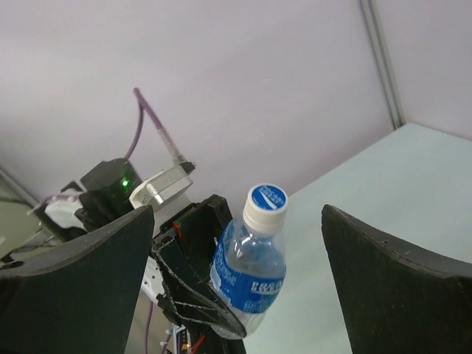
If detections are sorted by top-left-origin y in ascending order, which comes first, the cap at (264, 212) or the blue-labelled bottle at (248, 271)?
the cap
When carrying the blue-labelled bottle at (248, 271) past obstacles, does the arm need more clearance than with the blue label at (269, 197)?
yes
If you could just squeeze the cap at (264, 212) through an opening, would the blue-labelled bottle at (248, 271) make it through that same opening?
no
